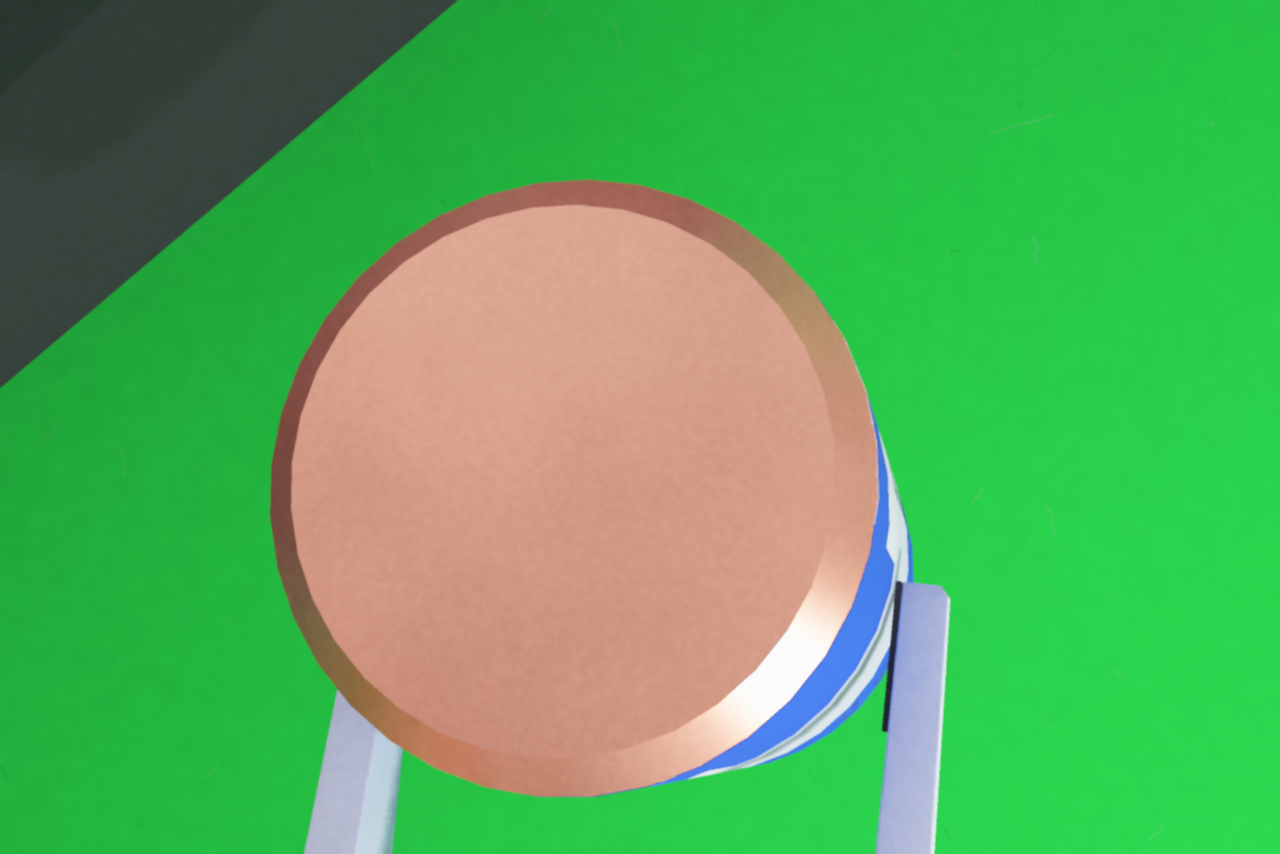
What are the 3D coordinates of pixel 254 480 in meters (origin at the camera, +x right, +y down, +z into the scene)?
(-0.104, 0.014, 0.477)

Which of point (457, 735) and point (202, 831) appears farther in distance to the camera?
point (202, 831)

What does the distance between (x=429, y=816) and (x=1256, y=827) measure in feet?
0.72

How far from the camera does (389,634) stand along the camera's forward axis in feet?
0.60

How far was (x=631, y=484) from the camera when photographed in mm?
182

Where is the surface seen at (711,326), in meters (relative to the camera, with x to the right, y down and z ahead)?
(0.007, -0.010, 0.183)

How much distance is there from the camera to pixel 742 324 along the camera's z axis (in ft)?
0.60

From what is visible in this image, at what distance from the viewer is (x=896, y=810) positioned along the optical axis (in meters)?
0.23

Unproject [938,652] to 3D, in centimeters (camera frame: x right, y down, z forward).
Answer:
(3.9, 2.9, 22.9)

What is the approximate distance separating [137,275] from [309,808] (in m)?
0.15

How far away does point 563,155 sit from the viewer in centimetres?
48.5

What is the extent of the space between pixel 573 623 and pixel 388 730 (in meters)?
0.02

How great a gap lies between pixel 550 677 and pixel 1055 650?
1.047 feet

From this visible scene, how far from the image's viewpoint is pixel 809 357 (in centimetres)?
18.1

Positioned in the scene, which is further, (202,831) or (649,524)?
(202,831)

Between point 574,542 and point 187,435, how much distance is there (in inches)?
12.53

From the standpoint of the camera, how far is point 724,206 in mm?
484

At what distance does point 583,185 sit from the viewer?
0.628ft

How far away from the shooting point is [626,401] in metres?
0.18

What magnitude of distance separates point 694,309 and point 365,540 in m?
0.04
